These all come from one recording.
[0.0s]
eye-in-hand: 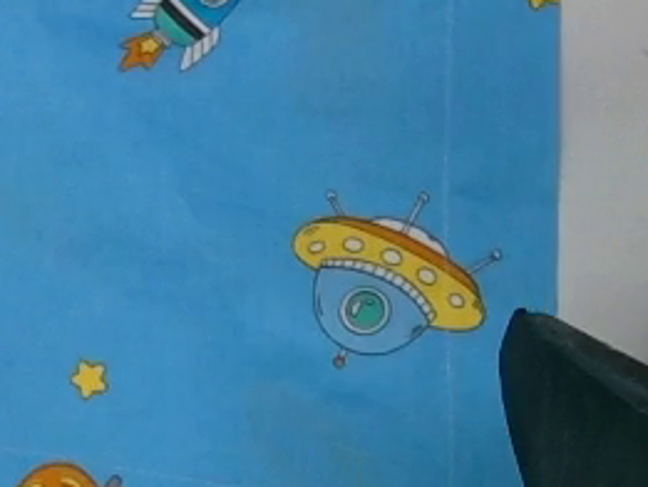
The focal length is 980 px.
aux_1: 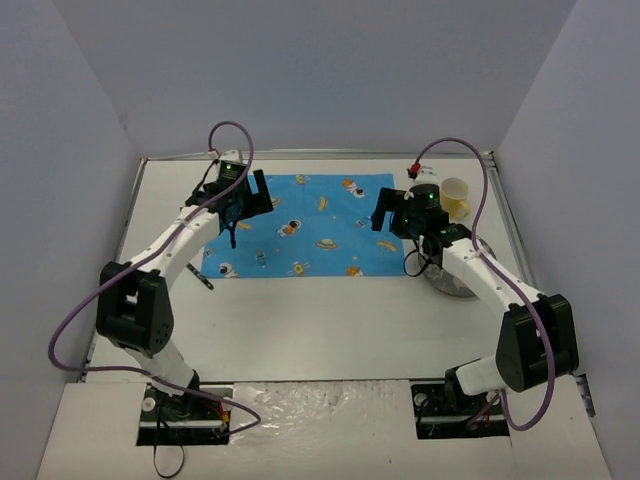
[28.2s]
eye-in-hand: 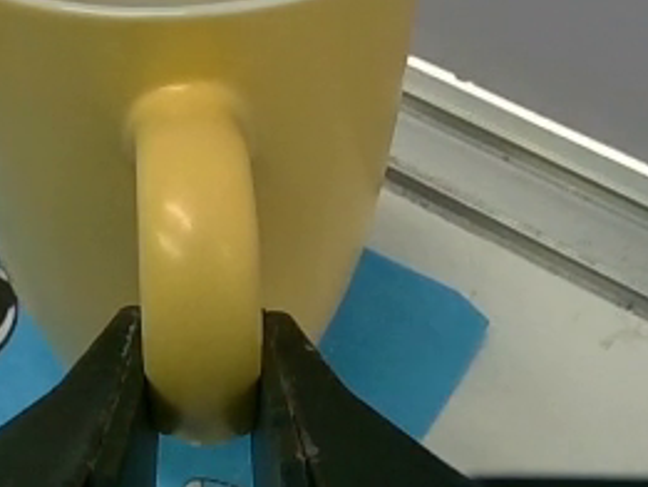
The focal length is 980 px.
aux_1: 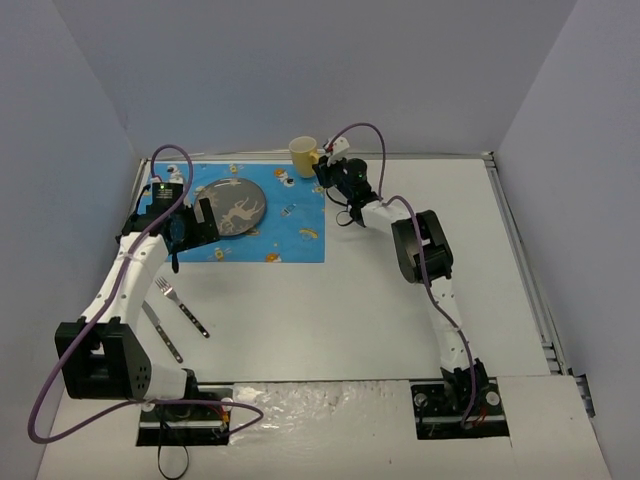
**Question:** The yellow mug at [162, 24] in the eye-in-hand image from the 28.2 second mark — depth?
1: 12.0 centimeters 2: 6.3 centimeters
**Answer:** 1

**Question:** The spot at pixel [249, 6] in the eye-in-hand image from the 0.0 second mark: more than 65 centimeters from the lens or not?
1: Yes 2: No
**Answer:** 2

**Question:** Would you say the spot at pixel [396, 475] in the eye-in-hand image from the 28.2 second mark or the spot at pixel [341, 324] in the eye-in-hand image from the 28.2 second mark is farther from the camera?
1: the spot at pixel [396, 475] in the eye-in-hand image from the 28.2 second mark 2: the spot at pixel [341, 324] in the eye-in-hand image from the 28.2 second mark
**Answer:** 2

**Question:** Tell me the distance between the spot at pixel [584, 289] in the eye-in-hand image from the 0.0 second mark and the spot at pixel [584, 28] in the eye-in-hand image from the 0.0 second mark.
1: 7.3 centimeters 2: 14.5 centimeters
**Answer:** 1

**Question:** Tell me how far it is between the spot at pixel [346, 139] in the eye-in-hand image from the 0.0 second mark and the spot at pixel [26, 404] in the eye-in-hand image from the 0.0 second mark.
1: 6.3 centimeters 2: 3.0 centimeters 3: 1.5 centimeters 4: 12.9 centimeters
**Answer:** 4

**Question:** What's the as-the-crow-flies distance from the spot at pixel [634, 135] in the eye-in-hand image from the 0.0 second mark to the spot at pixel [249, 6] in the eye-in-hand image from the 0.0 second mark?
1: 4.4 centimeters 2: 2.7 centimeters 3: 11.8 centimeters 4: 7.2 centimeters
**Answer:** 3

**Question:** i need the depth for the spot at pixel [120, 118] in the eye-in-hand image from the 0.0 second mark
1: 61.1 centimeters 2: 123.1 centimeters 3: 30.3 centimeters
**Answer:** 3

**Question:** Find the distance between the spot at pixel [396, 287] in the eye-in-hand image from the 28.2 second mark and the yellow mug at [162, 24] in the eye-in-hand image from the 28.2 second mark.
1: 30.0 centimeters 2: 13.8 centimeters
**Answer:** 2

